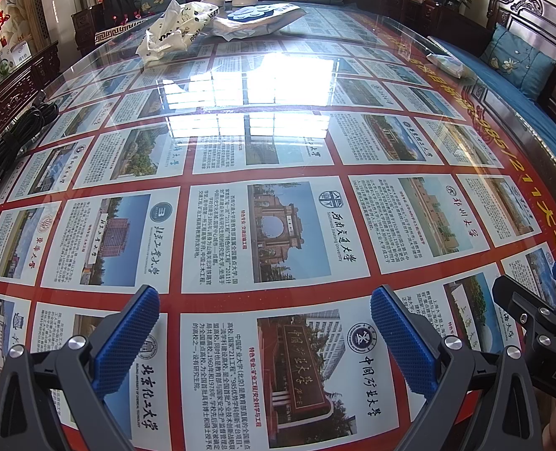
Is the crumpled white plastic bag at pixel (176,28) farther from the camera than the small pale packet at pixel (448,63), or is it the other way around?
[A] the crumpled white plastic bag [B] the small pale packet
B
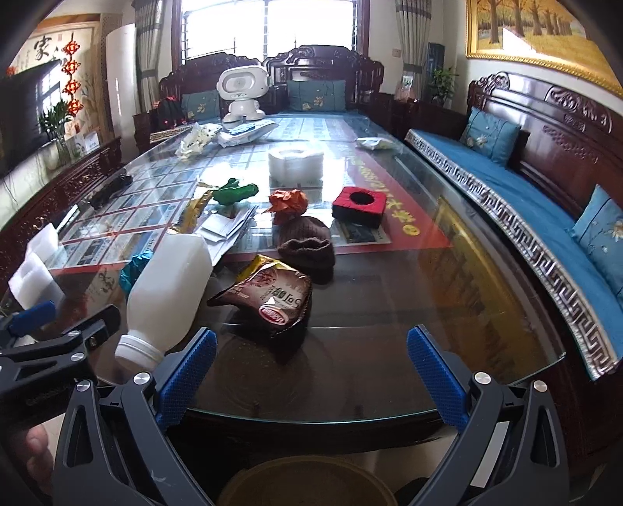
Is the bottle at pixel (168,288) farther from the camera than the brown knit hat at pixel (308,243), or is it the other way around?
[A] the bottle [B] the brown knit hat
B
